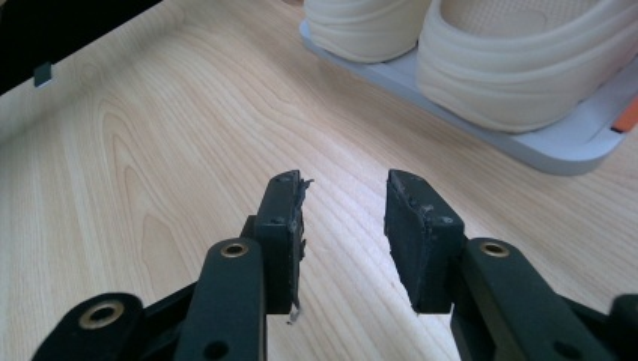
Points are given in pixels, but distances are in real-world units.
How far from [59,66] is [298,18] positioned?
0.305 meters

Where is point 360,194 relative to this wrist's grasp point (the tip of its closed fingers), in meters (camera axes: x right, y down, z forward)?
(0.016, 0.002, 0.078)

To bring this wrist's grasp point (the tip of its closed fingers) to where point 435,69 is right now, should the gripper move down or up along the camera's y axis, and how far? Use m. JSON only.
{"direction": "up", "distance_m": 0.062}

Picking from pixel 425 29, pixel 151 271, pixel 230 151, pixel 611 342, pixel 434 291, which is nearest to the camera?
pixel 611 342

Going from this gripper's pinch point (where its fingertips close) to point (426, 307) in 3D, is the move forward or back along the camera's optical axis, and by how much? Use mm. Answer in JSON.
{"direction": "back", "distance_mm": 32}

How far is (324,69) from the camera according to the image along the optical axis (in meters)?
0.262

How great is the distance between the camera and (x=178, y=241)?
8.06 inches

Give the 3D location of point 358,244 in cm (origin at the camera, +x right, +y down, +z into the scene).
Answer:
(2.1, 3.4, 17.3)

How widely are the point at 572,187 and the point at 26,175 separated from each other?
1.331 feet

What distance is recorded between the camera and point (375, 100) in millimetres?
229

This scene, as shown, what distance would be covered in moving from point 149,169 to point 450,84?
0.217 meters

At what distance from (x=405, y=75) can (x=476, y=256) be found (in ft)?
0.578

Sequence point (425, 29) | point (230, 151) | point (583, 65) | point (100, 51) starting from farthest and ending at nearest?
point (100, 51) > point (230, 151) > point (425, 29) > point (583, 65)

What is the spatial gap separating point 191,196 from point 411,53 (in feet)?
0.601

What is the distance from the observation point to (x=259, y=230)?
0.075m

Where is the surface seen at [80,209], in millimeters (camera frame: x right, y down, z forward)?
(-179, 22, 244)

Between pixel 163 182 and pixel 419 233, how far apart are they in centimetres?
21.0

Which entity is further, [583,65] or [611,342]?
[583,65]

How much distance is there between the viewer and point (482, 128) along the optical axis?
0.601ft

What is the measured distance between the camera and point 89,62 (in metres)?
0.379

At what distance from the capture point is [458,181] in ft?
0.587

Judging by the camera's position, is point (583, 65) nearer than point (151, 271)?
Yes

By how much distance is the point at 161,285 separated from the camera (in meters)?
0.190

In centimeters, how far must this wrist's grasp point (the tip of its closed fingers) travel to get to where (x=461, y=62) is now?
9.3

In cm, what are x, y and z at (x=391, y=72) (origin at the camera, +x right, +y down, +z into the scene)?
(5.0, -7.3, 22.4)

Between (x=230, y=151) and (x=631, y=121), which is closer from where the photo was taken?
(x=631, y=121)

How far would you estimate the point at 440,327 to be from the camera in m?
0.142
